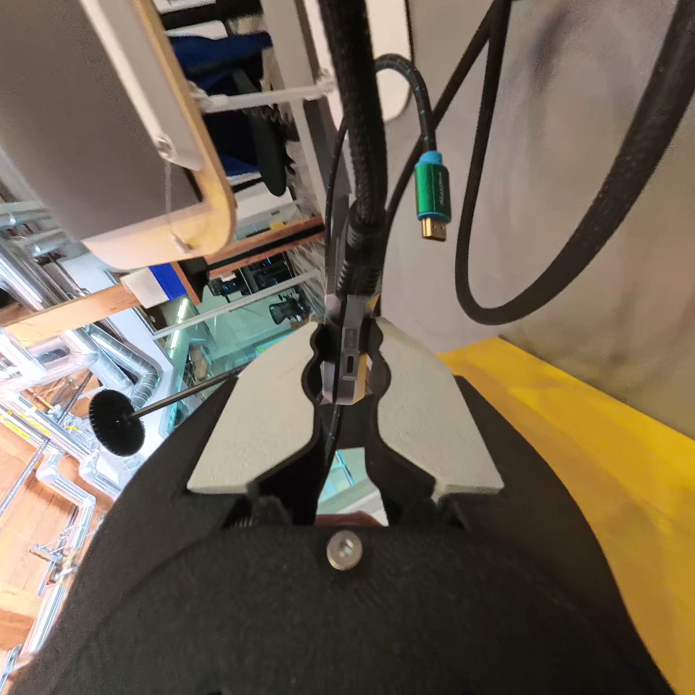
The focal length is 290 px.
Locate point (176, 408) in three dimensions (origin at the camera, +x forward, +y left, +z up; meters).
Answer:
(4.108, 2.415, -0.859)

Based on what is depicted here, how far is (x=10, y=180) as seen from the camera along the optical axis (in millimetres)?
3149

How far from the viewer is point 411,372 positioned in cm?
9.4

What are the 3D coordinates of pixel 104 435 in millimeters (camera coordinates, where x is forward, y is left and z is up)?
(1533, 1279, -461)

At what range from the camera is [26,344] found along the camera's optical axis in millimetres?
2261

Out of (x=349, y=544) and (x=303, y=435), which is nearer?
(x=349, y=544)

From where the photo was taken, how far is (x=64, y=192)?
292 millimetres

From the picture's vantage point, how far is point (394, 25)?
19.9 centimetres

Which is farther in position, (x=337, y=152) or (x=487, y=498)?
(x=337, y=152)

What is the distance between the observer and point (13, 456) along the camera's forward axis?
8.586 ft

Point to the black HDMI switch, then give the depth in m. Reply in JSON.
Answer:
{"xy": [348, 366], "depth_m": 0.121}

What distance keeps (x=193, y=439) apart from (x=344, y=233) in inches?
2.81

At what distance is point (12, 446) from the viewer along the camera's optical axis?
2.598 meters

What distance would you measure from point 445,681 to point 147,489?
0.062 meters

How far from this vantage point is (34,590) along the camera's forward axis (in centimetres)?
234.2

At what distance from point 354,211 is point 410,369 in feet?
0.166

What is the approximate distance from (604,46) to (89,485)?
4110 mm

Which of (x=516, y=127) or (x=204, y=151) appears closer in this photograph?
(x=516, y=127)
